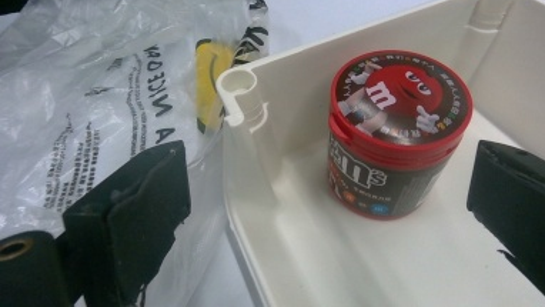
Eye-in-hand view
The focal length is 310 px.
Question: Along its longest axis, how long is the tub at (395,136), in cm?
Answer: I'd guess 9.1 cm.

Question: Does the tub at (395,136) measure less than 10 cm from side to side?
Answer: yes

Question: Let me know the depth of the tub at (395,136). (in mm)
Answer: It's 129 mm away.

